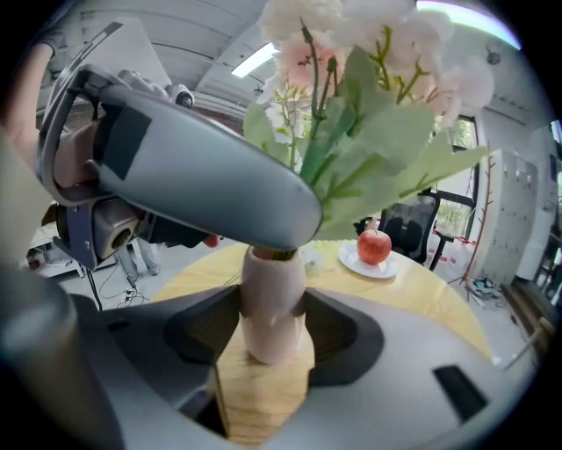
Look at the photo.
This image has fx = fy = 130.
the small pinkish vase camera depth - 7 centimeters.
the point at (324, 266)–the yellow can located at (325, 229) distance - Not visible.
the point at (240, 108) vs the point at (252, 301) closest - The point at (252, 301).
